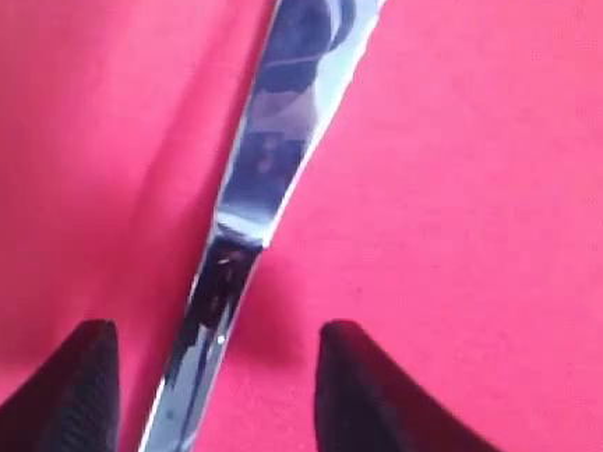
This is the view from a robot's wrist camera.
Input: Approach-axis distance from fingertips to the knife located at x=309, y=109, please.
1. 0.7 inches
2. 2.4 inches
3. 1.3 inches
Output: 1
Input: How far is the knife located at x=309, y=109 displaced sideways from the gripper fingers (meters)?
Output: 0.015 meters to the right
